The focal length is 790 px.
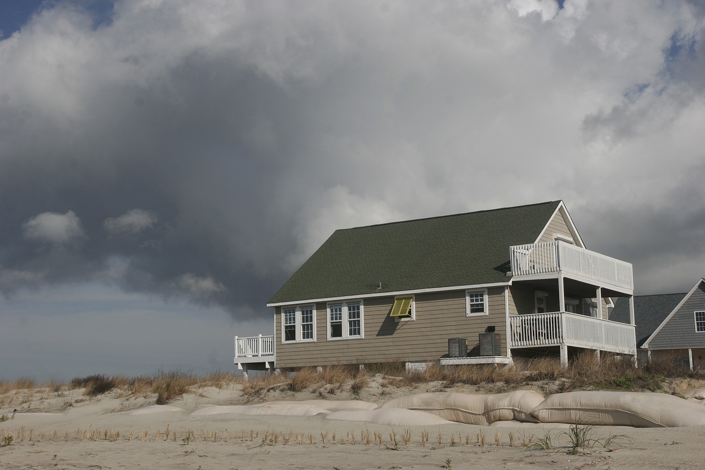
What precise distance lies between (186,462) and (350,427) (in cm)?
413

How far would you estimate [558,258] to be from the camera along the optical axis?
2744 centimetres

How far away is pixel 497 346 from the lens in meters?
27.4

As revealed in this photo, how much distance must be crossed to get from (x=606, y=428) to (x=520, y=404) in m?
2.14

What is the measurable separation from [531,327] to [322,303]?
9262mm

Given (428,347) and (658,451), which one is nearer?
(658,451)

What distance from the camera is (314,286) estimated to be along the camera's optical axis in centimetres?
3384

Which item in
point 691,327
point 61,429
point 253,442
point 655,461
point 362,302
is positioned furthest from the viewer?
point 691,327

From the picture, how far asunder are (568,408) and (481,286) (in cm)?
1397

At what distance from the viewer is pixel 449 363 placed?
91.0 feet

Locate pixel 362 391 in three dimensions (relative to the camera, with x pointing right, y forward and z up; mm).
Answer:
(276, 21422, -4240)

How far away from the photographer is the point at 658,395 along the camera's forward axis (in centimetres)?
1416

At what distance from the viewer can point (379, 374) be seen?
76.3ft

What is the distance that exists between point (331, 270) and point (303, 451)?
22564mm

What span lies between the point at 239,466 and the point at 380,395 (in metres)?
10.7

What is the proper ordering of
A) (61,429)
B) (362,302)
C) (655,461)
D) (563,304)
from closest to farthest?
(655,461)
(61,429)
(563,304)
(362,302)

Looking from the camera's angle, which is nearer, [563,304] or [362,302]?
[563,304]

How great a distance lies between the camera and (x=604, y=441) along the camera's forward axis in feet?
39.4

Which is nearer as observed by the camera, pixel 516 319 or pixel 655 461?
pixel 655 461

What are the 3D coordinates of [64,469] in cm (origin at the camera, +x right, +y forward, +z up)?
(-382, 1048, -311)

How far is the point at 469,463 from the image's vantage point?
33.7 ft

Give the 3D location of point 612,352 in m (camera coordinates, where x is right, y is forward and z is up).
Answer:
(9.78, 29.77, -4.44)

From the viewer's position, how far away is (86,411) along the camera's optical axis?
21.8 meters
